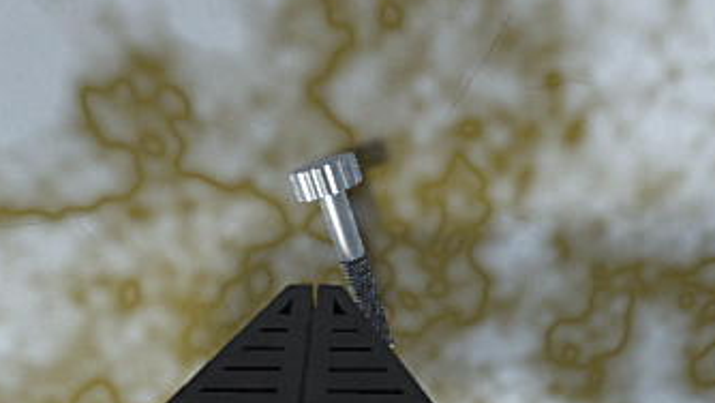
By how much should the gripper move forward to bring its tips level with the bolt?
~1.5 centimeters.
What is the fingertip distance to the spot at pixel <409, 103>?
~4.8 centimeters.
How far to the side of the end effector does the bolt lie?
Right 0.5 centimeters.
